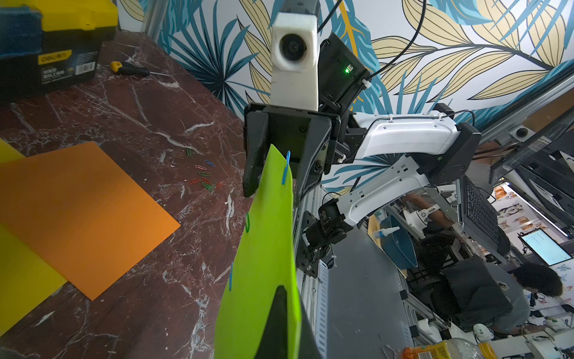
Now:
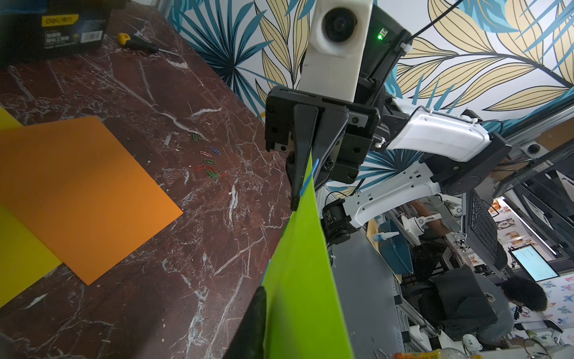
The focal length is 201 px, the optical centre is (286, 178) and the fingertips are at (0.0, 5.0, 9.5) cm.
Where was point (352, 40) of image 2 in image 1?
[304, 58]
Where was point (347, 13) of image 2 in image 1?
[297, 38]
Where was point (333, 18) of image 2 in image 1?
[287, 42]
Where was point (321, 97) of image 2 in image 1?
[289, 109]
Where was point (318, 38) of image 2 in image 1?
[278, 59]
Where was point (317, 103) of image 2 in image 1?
[287, 112]
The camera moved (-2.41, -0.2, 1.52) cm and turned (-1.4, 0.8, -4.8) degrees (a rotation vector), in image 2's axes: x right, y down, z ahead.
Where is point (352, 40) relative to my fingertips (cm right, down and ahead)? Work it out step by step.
Same point in image 1: (304, 58)
Lens distortion: small
Without the rotation = (304, 58) rotated by (1.4, -0.8, 4.8) degrees = (312, 53)
Shift in x = 312 - 352 = -40 px
Pixels from centre = 312 - 286 = 26 px
Depth = (focal length * move right - pixels from centre * move ahead) / shift = (201 * (-2.41) - 26 * 1.52) / (-40) = (-484.41 - 39.52) / (-40) = -523.93 / (-40) = 13.1 cm
Right of the camera: about 4.3 cm
Down from the camera: about -8.4 cm
From the fingertips = (right, down, depth) - fingertips = (4.3, -8.4, 13.1) - (0.0, 5.0, 9.5) = (4.3, -13.4, 3.6) cm
Is that point where the fingertips would close? no
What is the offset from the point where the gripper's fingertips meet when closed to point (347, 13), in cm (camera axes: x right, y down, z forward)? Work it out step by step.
Same point in image 1: (297, 38)
Lens distortion: small
Without the rotation = (297, 38) rotated by (1.4, -0.8, 4.8) degrees = (306, 32)
Shift in x = 306 - 347 = -41 px
Pixels from centre = 306 - 286 = 20 px
Depth = (focal length * move right - pixels from centre * move ahead) / shift = (201 * (-2.41) - 20 * 1.52) / (-41) = (-484.41 - 30.4) / (-41) = -514.81 / (-41) = 12.6 cm
Right of the camera: about 3.8 cm
Down from the camera: about -9.7 cm
From the fingertips = (right, down, depth) - fingertips = (3.8, -9.7, 12.6) - (0.0, 5.0, 9.5) = (3.8, -14.7, 3.1) cm
Is that point where the fingertips would close? no
